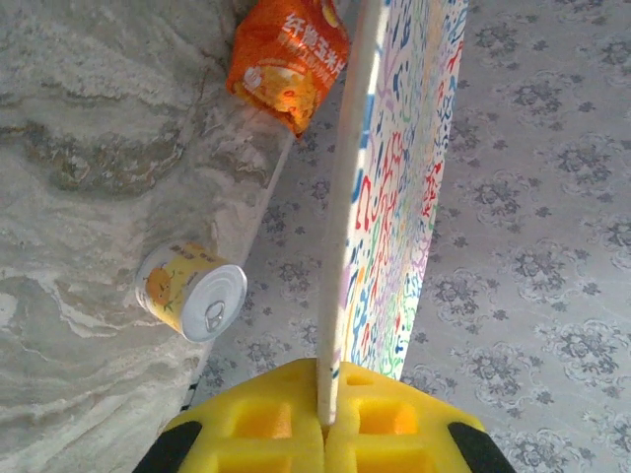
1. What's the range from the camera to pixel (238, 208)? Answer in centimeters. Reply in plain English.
Pixel (238, 208) is at a depth of 41.1 centimeters.
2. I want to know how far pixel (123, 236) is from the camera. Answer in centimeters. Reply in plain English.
Looking through the camera, pixel (123, 236) is about 30.7 centimeters away.
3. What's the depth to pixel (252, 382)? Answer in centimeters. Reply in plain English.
Pixel (252, 382) is at a depth of 7.7 centimeters.
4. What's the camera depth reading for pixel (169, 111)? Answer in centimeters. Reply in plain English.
From the lens, pixel (169, 111) is about 30.1 centimeters away.
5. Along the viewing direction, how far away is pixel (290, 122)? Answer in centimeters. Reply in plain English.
From the viewpoint of this photo, pixel (290, 122) is 38.7 centimeters away.
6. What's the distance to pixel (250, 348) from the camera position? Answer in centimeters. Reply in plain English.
From the viewpoint of this photo, pixel (250, 348) is 51.9 centimeters away.
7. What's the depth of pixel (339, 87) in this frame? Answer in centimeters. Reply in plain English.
Measured from the camera, pixel (339, 87) is 51.1 centimeters away.
